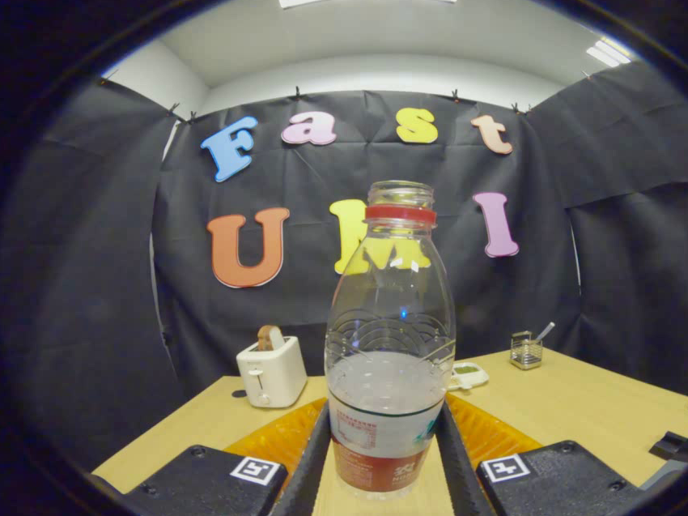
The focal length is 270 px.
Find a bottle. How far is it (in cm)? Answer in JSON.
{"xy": [389, 353], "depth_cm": 9.9}
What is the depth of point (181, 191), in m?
0.763
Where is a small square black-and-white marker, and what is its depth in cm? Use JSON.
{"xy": [256, 471], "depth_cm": 6.2}
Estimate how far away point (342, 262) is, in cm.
86.5
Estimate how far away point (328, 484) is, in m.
0.300
